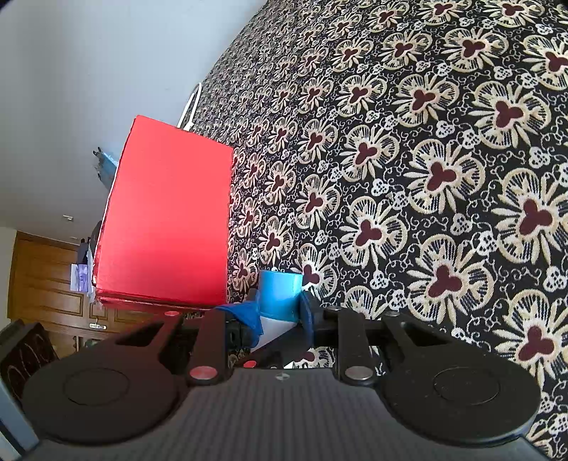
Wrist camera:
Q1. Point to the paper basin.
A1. no paper basin in view

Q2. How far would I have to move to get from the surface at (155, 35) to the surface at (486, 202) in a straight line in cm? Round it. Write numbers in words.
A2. seventy centimetres

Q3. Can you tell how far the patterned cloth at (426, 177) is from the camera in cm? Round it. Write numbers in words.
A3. twelve centimetres

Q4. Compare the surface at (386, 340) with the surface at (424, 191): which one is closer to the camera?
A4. the surface at (386, 340)

